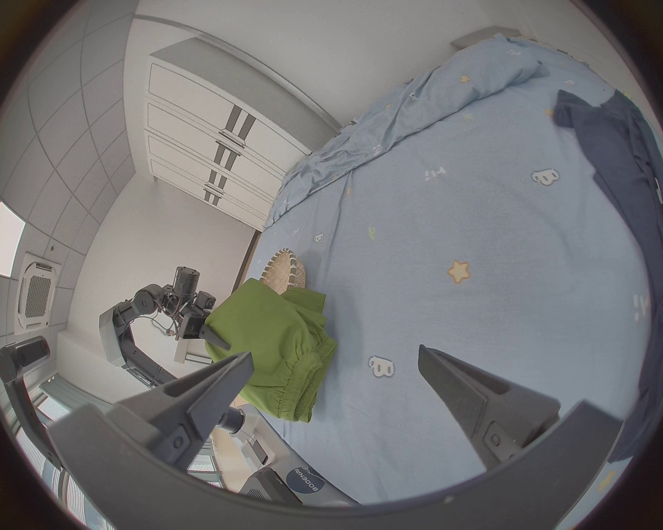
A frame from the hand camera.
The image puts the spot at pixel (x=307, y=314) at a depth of 34.4 centimetres.
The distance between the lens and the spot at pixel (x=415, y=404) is 20.5 centimetres.
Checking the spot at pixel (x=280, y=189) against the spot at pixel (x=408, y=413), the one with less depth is the spot at pixel (x=408, y=413).
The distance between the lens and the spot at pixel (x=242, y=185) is 162.8 centimetres.
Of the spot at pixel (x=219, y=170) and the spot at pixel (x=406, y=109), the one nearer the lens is the spot at pixel (x=406, y=109).
